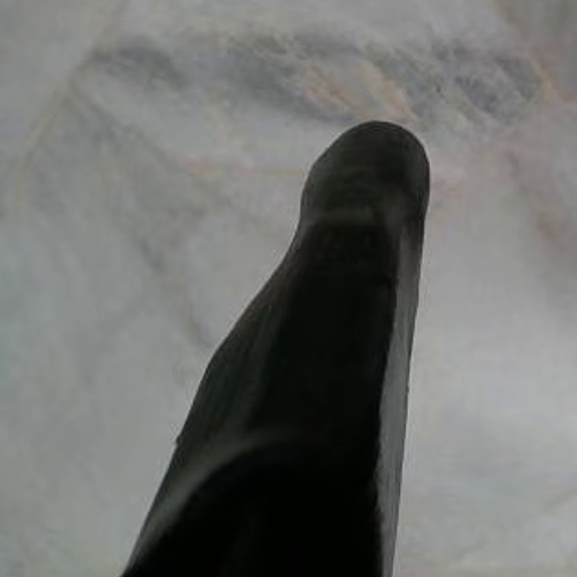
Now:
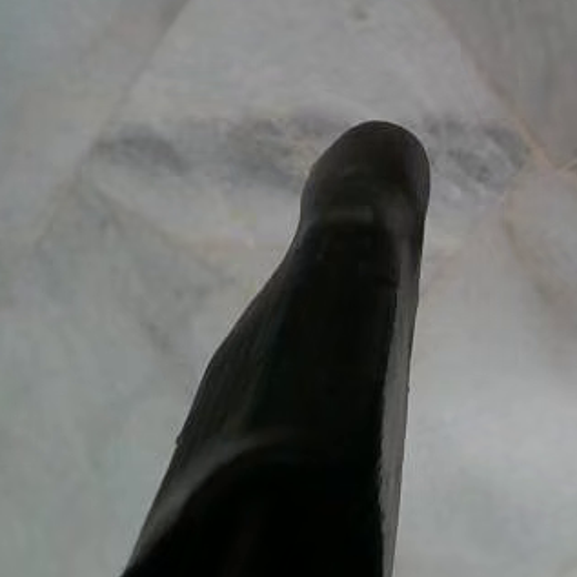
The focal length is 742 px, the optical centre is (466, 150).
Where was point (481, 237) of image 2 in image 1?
[485, 168]
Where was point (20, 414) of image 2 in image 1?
[9, 327]
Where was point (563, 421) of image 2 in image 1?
[558, 357]
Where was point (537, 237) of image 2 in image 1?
[543, 171]
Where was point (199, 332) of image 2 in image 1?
[193, 252]
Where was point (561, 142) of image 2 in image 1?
[572, 75]
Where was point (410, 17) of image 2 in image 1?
out of view
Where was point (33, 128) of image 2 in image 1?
[27, 35]
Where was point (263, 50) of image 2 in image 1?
out of view
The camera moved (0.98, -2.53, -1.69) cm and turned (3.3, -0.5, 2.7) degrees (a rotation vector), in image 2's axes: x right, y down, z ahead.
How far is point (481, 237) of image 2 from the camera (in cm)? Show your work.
Match in image 1: (485, 168)
Lens distortion: small
Corrected for the turn = (485, 168) rotated by (-3.3, 0.5, -2.7) degrees = (493, 210)
Parallax in y = 210 − 237 = -27 px
Pixels from centre = 210 − 150 = 60 px
Depth = (focal length × move down − pixels from centre × move ahead) / parallax = (742 × (-2.53) − 60 × (-1.69)) / (-27) = (-1877.26 − (-101.4)) / (-27) = -1775.86 / (-27) = 65.8 cm
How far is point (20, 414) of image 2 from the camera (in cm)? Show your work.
Match in image 1: (9, 327)
Lens distortion: small
Corrected for the turn = (9, 327) rotated by (-3.3, 0.5, -2.7) degrees = (20, 393)
Parallax in y = 393 − 414 = -21 px
Pixels from centre = 393 − 150 = 243 px
Depth = (focal length × move down − pixels from centre × move ahead) / parallax = (742 × (-2.53) − 243 × (-1.69)) / (-21) = (-1877.26 − (-410.67)) / (-21) = -1466.59 / (-21) = 69.8 cm
